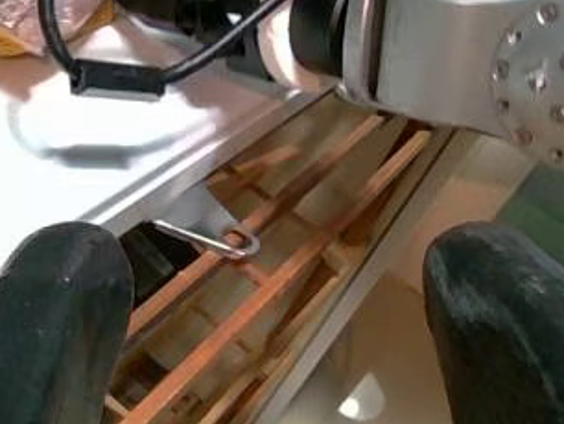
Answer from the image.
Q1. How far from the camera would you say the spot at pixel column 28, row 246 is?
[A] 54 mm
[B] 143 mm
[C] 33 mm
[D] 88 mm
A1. D

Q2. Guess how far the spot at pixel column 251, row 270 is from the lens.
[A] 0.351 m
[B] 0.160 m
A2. A

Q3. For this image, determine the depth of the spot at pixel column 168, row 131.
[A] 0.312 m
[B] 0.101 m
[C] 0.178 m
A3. A

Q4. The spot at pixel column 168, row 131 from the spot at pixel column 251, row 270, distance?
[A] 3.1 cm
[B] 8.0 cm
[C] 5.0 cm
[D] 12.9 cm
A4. B

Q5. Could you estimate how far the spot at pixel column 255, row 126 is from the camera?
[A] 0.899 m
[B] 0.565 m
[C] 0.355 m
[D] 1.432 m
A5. C

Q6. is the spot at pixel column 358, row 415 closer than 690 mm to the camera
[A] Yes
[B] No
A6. B

